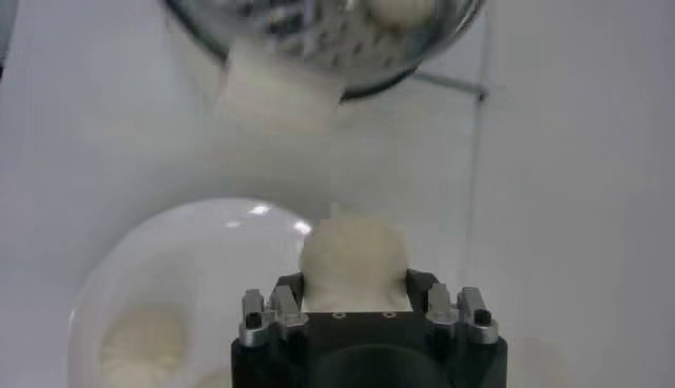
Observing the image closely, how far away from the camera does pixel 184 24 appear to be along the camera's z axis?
26.2cm

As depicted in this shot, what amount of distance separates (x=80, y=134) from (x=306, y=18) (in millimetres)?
270

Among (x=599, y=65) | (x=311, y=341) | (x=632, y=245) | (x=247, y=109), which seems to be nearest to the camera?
(x=311, y=341)

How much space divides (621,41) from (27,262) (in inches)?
34.59

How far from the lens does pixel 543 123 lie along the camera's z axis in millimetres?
514

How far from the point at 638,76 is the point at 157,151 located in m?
0.709

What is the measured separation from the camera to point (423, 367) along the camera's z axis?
0.421 feet

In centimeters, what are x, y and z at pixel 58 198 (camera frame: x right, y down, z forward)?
(-29.4, -0.2, 35.9)

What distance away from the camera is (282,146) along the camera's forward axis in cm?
44.2

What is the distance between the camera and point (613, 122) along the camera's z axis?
518 mm

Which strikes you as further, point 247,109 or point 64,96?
point 64,96

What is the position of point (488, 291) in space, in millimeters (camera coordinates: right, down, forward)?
(209, 128, 486)

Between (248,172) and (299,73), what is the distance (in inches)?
8.18

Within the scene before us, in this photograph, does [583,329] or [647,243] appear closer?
[583,329]

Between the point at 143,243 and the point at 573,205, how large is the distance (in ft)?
1.722

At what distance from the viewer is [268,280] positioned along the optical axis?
0.424m

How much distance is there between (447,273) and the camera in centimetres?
52.0

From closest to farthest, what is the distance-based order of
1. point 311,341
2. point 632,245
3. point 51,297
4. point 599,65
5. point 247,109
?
point 311,341
point 247,109
point 51,297
point 632,245
point 599,65

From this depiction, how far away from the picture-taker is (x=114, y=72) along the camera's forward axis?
1.248 ft

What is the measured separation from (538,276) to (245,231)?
0.361 m

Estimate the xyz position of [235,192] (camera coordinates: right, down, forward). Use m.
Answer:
(-0.126, -0.010, 0.420)

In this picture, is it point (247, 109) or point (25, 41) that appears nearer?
point (247, 109)

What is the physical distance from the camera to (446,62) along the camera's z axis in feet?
1.752
